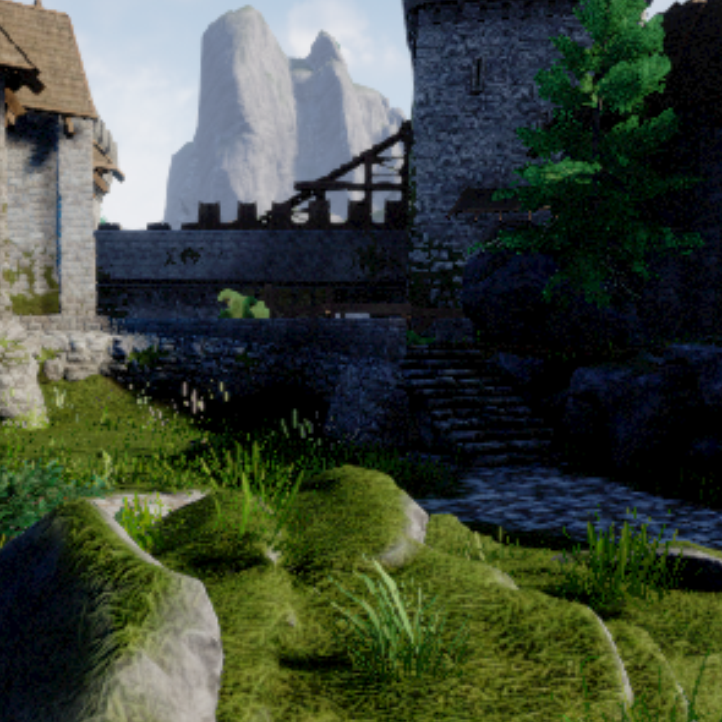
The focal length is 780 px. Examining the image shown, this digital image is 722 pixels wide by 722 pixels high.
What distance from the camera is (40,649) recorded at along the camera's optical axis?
9.15ft

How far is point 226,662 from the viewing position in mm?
3975

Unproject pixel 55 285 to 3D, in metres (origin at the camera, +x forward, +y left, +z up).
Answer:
(20.82, 8.44, 2.03)

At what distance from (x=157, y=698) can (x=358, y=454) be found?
11382 millimetres

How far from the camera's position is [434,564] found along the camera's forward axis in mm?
5192

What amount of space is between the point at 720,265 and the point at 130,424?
48.4 feet

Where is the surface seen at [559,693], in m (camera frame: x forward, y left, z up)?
(3.84, -0.95, -1.64)

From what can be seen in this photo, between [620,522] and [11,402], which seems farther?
[11,402]

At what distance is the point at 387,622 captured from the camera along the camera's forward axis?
436cm

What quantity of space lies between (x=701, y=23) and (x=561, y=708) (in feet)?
74.3

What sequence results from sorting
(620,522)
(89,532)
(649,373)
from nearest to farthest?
(89,532) < (620,522) < (649,373)

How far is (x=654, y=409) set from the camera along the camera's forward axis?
14.0 m

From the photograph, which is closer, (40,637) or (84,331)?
(40,637)

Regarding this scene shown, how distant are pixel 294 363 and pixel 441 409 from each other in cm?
464

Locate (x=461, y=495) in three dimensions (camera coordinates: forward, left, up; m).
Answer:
(11.58, -1.40, -2.02)

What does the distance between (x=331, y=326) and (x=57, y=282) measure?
26.8 ft

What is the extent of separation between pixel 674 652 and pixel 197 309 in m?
39.2

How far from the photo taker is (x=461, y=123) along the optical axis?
39364mm

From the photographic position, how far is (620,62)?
61.3ft

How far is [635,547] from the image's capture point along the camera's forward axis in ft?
19.3

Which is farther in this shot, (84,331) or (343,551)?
(84,331)

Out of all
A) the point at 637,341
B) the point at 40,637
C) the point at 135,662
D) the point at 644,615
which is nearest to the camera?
the point at 135,662

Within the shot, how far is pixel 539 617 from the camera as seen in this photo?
4.50m
